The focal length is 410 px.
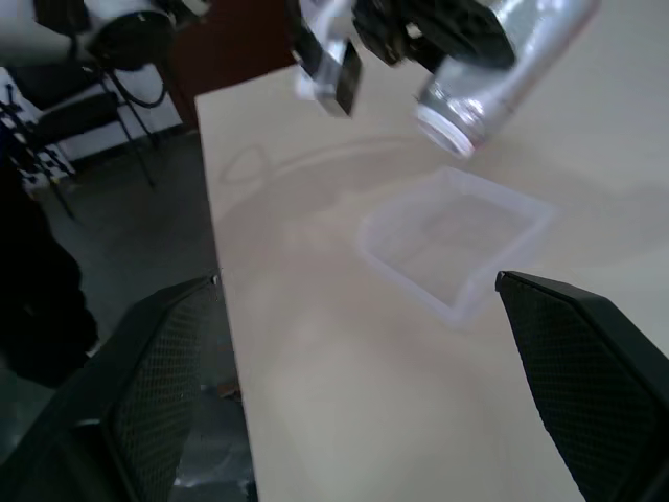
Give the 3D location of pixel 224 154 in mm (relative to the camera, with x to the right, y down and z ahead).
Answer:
(-143, -129, 560)

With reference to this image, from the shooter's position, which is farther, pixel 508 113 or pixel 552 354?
pixel 508 113

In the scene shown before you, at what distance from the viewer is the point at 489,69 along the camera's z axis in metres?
0.239

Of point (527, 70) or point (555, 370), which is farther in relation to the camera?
point (527, 70)

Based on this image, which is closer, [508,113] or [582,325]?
[582,325]

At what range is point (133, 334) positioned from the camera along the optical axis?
68mm

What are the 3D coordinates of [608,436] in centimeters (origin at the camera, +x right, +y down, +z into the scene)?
(4.4, 3.0, 6.4)

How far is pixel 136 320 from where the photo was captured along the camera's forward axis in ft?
0.235

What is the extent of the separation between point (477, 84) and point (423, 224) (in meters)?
0.141

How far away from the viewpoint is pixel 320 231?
0.395m

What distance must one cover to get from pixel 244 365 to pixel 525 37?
0.908ft

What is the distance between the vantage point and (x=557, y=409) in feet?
0.256

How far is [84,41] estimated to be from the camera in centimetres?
32.2

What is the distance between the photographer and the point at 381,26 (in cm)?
26.7

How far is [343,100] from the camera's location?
304 mm

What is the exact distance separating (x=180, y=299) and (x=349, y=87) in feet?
0.856

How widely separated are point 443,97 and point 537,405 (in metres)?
0.209

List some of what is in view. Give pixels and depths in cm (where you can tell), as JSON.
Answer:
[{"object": "jar", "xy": [528, 52], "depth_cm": 23.0}, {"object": "box", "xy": [455, 234]}]
